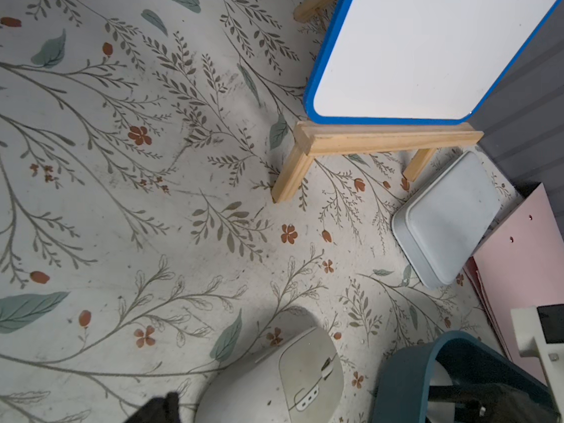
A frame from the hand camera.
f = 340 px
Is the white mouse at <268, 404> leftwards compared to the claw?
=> yep
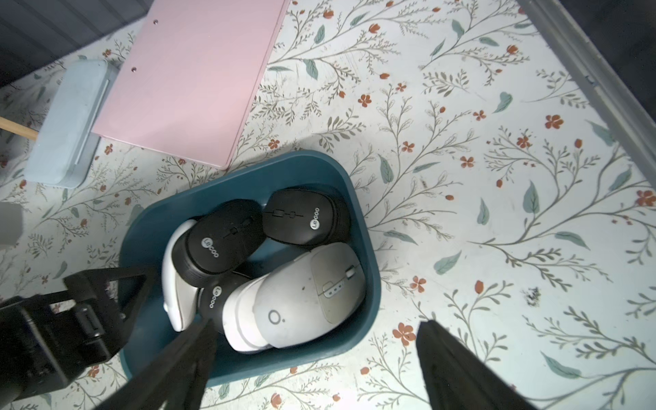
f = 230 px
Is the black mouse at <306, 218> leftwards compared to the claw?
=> yep
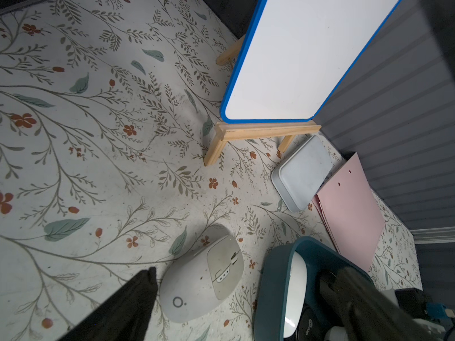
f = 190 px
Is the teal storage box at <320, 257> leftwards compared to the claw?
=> nope
